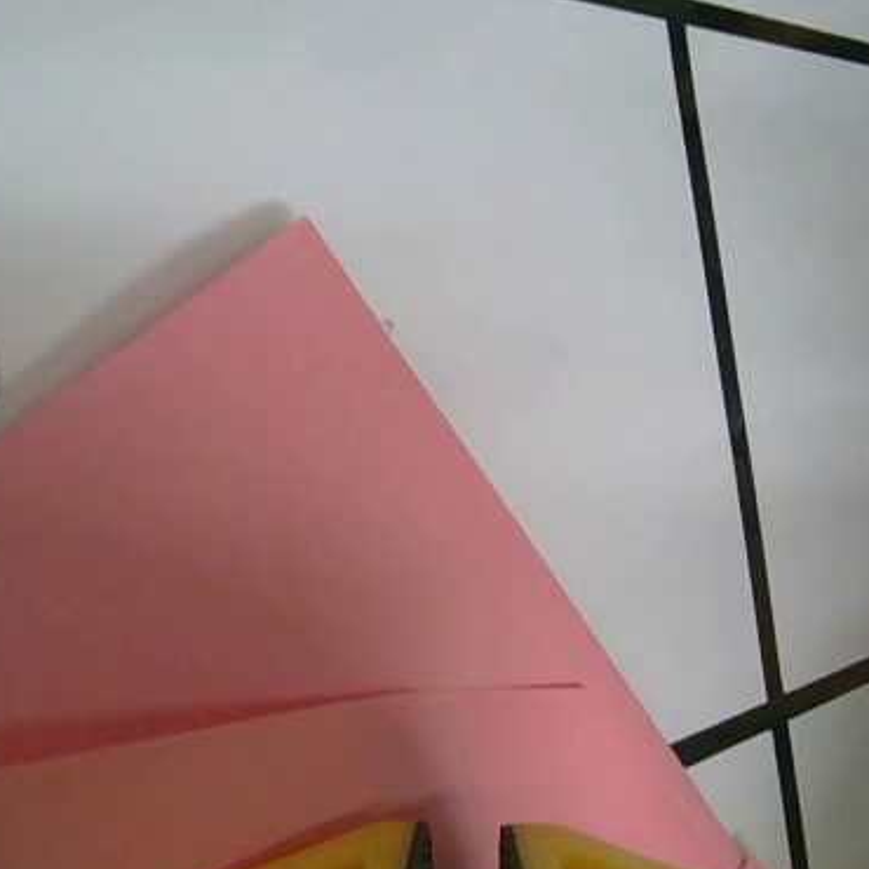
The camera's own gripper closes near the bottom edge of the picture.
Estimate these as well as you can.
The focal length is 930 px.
Please report the left/right offset of the thin pink-red paper sheet at pixel (224, 616) from the gripper. Answer in inches.
Answer: left: 0.9 inches
In the picture from the camera on the wrist, what's the up/down difference between the thin pink-red paper sheet at pixel (224, 616) and the gripper's direction line (inches)?
Answer: up: 1.0 inches
